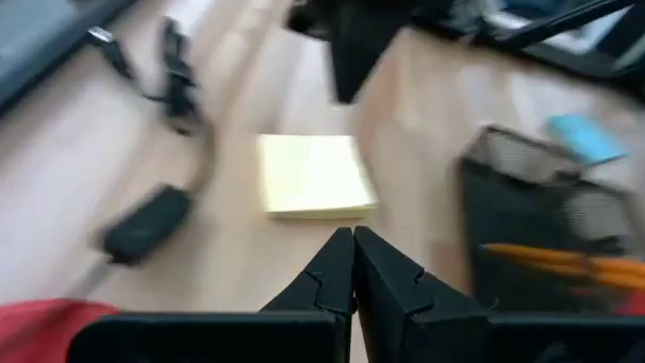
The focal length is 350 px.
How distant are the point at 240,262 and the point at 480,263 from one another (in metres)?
0.185

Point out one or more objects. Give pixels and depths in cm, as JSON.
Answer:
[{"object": "plug", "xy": [149, 218], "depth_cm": 20.1}]

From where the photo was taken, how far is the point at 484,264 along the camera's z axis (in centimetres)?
27.0

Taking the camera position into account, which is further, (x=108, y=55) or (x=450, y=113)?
(x=450, y=113)

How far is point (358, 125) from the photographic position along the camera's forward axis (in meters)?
0.340

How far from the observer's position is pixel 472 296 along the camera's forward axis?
24.8 cm

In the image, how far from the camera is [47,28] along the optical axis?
0.955 feet

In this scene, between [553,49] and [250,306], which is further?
[553,49]

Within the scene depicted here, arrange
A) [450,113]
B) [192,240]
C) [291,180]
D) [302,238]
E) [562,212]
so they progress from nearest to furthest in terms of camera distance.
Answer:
[192,240] → [302,238] → [291,180] → [562,212] → [450,113]

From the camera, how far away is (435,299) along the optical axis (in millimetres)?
62

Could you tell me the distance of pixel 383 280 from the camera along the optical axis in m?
0.072

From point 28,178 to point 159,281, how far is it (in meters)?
0.109

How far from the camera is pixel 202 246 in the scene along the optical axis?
0.219 metres

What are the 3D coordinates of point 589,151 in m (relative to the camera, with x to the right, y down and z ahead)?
(0.338, -0.038, 0.428)

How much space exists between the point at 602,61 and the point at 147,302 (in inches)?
30.29

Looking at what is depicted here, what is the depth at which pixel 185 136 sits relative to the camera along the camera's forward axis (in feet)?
0.890

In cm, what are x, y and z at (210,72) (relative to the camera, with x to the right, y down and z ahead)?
(-10.7, -10.4, 33.1)

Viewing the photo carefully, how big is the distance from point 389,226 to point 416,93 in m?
0.206
